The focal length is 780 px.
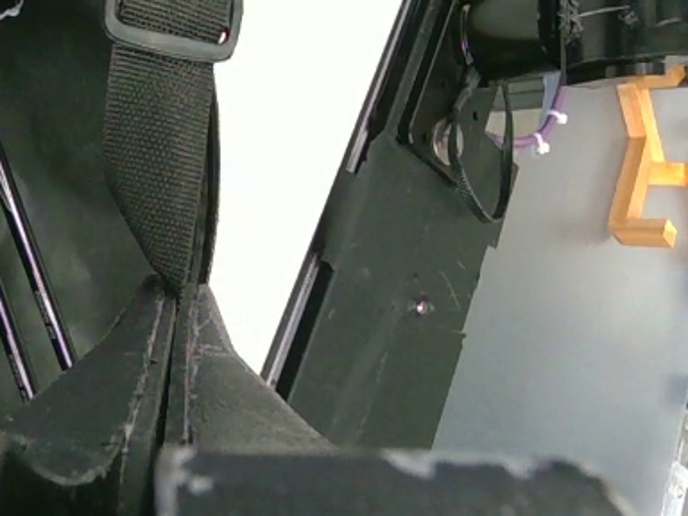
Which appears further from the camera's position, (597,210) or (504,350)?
(597,210)

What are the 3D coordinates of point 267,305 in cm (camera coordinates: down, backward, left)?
(2.5, -41.8, 4.2)

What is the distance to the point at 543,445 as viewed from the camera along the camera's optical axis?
63.5 centimetres

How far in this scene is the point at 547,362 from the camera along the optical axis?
63.2cm

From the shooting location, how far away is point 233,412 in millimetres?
85

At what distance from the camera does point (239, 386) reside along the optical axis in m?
0.094

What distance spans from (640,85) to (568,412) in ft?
0.919

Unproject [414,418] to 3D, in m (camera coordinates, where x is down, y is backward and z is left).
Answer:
(0.100, -0.512, -0.042)

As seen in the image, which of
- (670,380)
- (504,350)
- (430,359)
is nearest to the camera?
(430,359)

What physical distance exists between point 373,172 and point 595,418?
344mm

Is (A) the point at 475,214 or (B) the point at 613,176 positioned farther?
(B) the point at 613,176

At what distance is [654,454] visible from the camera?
787 millimetres

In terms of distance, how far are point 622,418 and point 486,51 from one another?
37.9cm

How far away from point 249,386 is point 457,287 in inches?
17.77

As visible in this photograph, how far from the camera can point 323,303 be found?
449 mm

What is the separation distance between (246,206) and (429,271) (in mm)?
157

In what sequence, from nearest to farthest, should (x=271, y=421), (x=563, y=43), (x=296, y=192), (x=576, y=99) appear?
1. (x=271, y=421)
2. (x=296, y=192)
3. (x=563, y=43)
4. (x=576, y=99)

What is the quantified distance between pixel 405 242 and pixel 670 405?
17.24 inches

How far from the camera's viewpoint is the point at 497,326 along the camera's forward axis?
0.578 meters

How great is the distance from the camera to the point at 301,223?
0.433 meters

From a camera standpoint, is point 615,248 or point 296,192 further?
point 615,248

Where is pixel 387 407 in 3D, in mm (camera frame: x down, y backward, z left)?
(91, -492, -24)

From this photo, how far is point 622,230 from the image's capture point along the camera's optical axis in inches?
27.17
